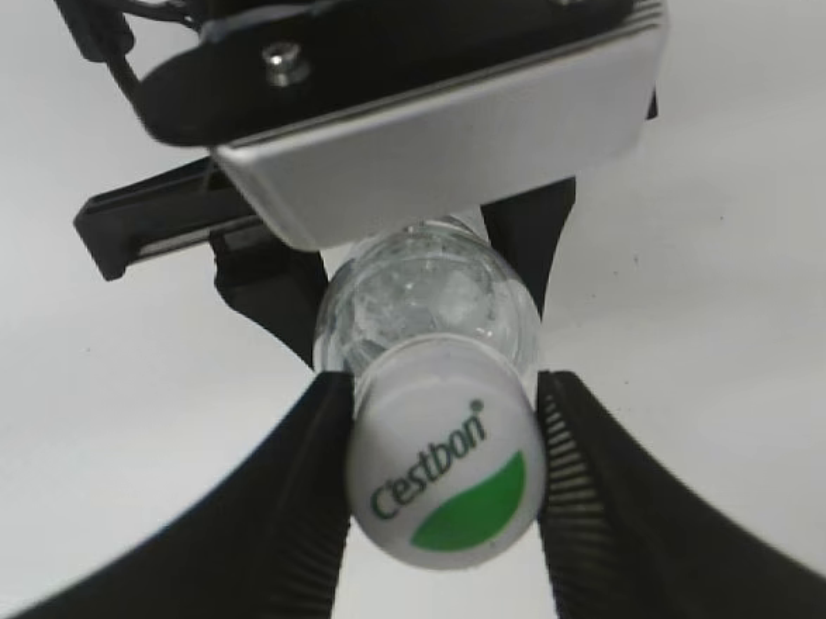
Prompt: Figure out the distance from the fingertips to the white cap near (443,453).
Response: It measures 26 mm.

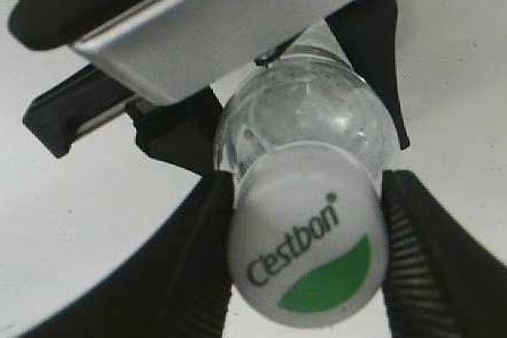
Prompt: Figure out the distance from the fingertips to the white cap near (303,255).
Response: It measures 24 mm.

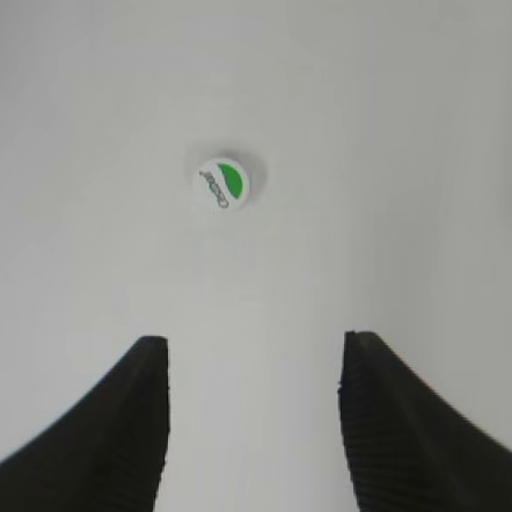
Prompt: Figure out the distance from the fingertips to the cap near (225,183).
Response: It measures 177 mm.

